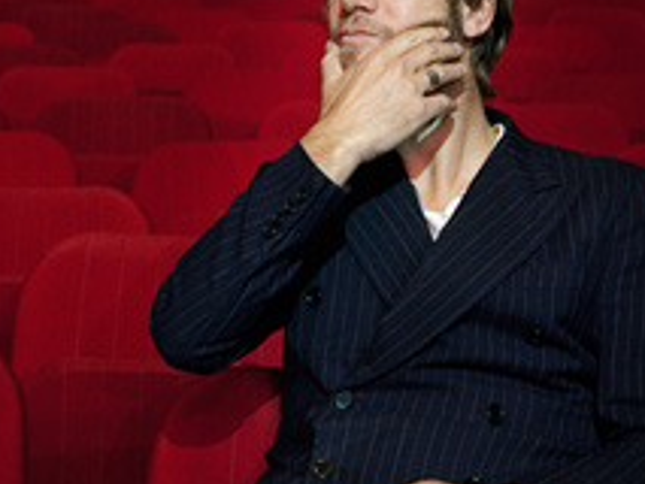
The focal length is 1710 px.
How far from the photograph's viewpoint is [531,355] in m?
2.15

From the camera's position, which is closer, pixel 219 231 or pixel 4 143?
pixel 219 231

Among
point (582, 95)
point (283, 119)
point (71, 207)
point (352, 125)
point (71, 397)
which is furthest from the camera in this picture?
point (582, 95)

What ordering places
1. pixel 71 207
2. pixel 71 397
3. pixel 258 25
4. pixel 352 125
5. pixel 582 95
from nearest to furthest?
1. pixel 352 125
2. pixel 71 397
3. pixel 71 207
4. pixel 582 95
5. pixel 258 25

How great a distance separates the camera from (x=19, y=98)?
550cm

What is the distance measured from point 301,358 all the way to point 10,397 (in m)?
0.48

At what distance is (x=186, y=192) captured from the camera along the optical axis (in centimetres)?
414

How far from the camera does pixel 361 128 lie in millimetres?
2041

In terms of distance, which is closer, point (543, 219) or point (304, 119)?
point (543, 219)

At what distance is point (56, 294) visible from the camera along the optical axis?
3064mm

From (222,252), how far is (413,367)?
28cm

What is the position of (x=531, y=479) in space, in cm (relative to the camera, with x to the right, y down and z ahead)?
(25, 29, 209)

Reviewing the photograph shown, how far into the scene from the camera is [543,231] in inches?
85.1

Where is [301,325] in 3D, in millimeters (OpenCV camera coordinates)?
(-28, 108, 2223)

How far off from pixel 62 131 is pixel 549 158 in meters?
2.96

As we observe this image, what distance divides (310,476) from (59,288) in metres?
1.11

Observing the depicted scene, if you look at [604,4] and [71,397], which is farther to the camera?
[604,4]

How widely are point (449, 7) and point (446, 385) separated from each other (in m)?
0.49

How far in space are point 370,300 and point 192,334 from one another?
238 millimetres

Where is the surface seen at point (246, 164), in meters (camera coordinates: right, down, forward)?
(-0.18, -0.19, 4.16)

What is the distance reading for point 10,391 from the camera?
2449 mm

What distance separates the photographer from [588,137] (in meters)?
4.65

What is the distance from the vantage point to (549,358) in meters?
2.16
